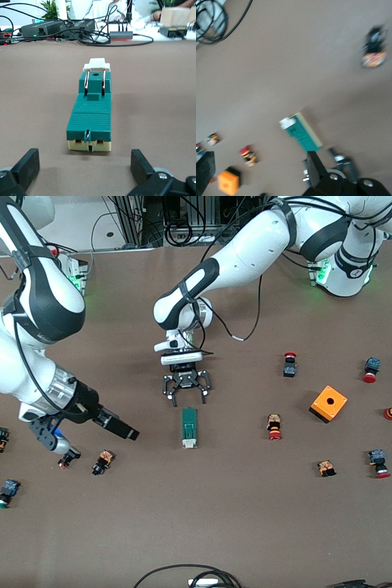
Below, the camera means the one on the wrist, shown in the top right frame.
What is the remaining forward travel for the fingers to reach the switch near (301, 131)? Tell me briefly.
Answer:
Something like 0.265 meters.
Determine the left-right offset of the switch near (301, 131) from the fingertips. Tell me briefly.
Answer:
Probably 0.096 meters right.
